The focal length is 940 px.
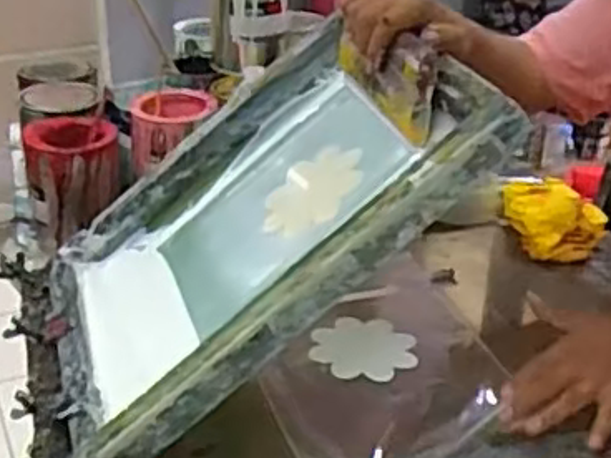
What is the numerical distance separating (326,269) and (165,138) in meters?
0.503

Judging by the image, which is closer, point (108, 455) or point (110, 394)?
point (108, 455)

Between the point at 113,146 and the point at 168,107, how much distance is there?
0.420 feet

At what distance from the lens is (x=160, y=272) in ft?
3.205

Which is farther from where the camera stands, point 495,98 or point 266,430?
point 266,430

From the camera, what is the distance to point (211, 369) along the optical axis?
0.750 metres

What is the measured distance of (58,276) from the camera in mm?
1023

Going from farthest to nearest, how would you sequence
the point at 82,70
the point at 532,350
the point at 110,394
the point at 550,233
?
the point at 82,70, the point at 550,233, the point at 532,350, the point at 110,394

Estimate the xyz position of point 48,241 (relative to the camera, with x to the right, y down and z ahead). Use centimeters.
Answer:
(-32.0, 1.5, 116.7)

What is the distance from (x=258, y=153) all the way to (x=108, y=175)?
235 millimetres

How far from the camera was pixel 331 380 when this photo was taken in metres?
0.954

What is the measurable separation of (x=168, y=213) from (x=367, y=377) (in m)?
0.285

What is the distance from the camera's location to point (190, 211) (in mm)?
1025

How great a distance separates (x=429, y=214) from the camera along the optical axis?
0.751 meters

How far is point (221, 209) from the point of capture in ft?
3.238

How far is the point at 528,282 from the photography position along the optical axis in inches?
46.75

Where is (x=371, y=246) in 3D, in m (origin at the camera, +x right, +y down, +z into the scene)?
(0.052, 0.014, 0.748)

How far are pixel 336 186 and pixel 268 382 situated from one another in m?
0.209

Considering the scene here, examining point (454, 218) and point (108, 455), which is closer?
point (108, 455)

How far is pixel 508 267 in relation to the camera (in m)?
1.213

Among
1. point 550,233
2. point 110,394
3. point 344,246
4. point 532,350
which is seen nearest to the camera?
point 344,246

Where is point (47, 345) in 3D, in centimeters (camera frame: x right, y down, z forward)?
(-25.5, 11.6, 92.6)

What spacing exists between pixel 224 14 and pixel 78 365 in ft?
1.984
